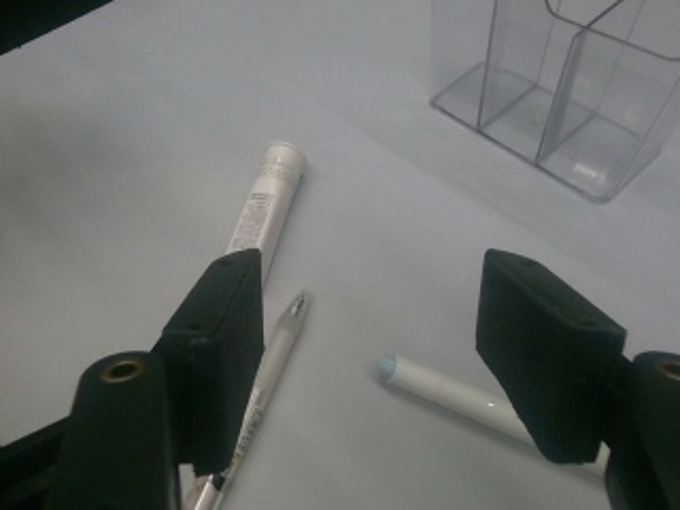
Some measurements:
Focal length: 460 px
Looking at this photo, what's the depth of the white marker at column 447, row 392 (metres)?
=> 0.197 m.
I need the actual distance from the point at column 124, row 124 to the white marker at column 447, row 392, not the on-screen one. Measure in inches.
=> 11.4 in.
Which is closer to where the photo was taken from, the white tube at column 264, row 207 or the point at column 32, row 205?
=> The white tube at column 264, row 207.
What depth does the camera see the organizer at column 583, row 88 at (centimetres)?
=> 21.2 cm.
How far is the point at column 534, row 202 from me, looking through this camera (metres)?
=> 0.256 m.
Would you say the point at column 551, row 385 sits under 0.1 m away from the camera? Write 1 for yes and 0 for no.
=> 1
